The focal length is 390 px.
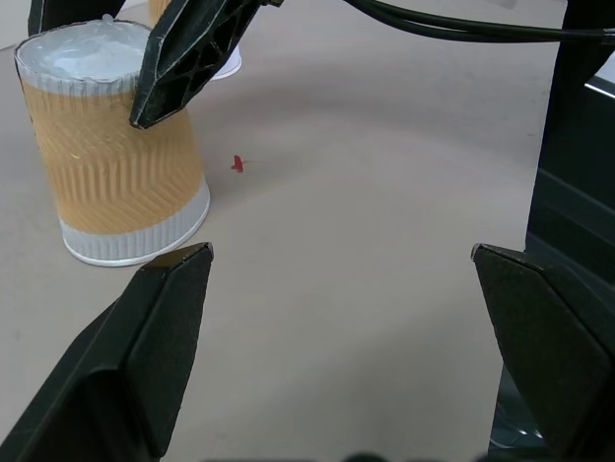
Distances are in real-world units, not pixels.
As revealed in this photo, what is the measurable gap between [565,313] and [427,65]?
0.372 metres

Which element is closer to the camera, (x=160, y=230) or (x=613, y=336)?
(x=613, y=336)

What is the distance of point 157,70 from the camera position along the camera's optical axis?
0.461ft

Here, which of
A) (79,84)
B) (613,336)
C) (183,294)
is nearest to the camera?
(613,336)

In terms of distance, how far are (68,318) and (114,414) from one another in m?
0.135

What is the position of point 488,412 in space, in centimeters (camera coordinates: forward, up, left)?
(16.1, -7.6, -7.6)

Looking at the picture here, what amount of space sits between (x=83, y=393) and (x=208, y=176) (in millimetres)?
197

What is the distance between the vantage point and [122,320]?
0.065 metres

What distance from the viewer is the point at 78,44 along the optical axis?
15.1 centimetres

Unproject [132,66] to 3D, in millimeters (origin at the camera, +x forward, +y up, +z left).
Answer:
(147, 63, 67)

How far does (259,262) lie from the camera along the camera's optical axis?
0.672 feet

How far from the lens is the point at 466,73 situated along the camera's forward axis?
384 mm

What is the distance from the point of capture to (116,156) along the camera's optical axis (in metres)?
0.160

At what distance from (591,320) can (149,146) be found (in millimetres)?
163

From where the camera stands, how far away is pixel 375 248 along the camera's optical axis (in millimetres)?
221

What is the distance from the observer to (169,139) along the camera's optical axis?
0.174 metres

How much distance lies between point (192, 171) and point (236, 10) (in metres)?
0.084

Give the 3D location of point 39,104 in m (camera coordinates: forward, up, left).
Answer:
(0.145, 0.048, 0.101)

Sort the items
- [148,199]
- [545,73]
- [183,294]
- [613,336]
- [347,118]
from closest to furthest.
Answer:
1. [613,336]
2. [183,294]
3. [148,199]
4. [347,118]
5. [545,73]

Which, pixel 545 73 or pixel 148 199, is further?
pixel 545 73

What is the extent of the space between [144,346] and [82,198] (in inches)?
5.35

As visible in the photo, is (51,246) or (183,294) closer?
(183,294)

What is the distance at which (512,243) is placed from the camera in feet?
0.769
